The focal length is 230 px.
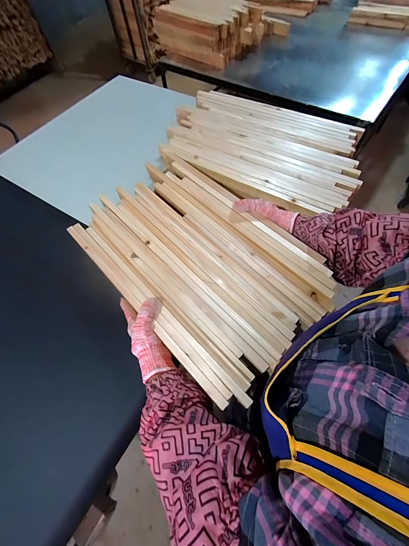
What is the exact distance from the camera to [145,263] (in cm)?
48.0

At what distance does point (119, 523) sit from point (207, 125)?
1596mm

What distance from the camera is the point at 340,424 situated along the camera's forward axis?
173mm

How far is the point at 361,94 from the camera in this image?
120.8 centimetres

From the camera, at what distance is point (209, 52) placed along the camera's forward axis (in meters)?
1.306

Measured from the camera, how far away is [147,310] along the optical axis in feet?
1.337

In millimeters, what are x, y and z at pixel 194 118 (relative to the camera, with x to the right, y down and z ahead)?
(-29, -467, 700)

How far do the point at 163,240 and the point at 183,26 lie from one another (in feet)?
5.262

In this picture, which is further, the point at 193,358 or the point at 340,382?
the point at 193,358

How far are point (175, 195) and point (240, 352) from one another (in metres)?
0.392

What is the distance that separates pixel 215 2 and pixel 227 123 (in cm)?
128.6

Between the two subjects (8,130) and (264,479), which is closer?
(264,479)

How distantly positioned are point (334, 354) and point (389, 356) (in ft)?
0.221

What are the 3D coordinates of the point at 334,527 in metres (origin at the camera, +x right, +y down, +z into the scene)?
(0.076, 0.150, 0.136)

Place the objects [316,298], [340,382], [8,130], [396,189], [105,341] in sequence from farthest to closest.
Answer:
[396,189]
[8,130]
[105,341]
[316,298]
[340,382]

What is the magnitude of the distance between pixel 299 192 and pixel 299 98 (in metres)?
1.020

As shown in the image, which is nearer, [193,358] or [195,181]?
[193,358]

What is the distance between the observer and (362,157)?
5.773ft

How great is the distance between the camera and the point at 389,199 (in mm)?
1751

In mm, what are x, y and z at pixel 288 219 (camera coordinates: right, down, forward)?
(176, -111, 484)

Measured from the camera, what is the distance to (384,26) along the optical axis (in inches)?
55.80

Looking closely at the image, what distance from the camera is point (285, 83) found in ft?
4.012

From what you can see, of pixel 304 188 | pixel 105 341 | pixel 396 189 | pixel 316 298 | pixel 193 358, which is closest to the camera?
pixel 193 358
